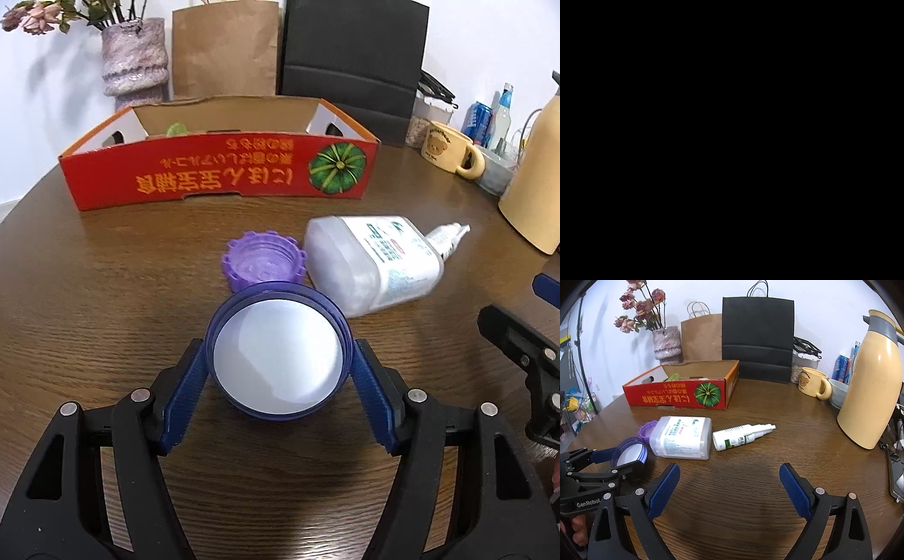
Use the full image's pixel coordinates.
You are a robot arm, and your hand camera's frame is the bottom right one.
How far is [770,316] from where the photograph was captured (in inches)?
11.91

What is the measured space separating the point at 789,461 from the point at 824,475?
61 mm

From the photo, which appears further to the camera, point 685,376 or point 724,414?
point 685,376

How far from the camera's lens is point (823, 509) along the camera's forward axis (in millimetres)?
47

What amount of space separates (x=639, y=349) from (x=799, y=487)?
92.7 centimetres

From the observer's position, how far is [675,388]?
0.863 feet

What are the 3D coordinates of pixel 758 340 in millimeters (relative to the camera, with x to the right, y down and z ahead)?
(95, -283, 368)

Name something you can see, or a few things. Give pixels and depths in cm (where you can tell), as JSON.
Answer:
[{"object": "small white spray bottle", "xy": [743, 437], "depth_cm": 18.6}, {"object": "bear mug", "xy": [813, 385], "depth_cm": 33.2}, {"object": "cream thermos jug", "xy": [871, 392]}]

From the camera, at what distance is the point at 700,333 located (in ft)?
1.404

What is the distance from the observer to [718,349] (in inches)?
17.65

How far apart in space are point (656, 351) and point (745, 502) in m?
0.614

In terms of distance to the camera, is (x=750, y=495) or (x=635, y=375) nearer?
(x=750, y=495)

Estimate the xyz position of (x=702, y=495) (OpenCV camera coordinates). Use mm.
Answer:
(-33, 82, 138)

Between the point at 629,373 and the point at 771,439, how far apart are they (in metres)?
0.997

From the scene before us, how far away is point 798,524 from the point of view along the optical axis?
0.102 meters

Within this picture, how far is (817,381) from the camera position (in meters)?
0.318

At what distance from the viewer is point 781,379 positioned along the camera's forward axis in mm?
423

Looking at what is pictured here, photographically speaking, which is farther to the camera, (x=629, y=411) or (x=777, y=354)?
(x=777, y=354)
